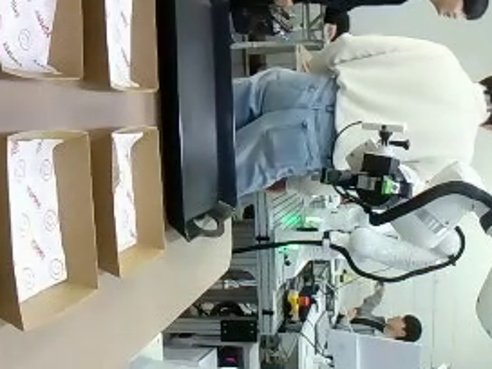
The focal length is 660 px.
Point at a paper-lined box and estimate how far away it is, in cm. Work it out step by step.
Position in the image: (33, 172)
Opposite edges: (32, 133), (45, 321)
Size in pixels = √((45 - 32)² + (321 - 133)²) = 188 px
Real size ≈ 15.3 cm
Distance from the camera = focal length · real size / size in pixels = 660 · 15.3 / 188 = 53.7 cm
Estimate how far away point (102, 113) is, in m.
0.65
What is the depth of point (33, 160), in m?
0.52
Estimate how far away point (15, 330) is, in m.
0.49
